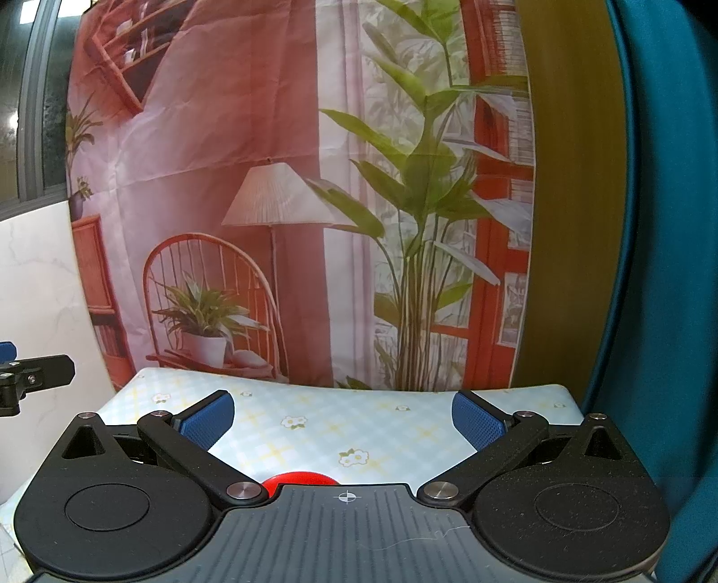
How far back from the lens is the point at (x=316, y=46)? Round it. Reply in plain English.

The point at (x=316, y=46) sits 49 cm from the camera.

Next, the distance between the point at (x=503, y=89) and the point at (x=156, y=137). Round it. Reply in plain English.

The Euclidean distance from the point at (x=503, y=89) to the point at (x=156, y=137) measures 74 cm.

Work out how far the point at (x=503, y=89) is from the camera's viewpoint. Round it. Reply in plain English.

The camera is separated from the point at (x=503, y=89) by 44 cm.

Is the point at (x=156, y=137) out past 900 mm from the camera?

Nope

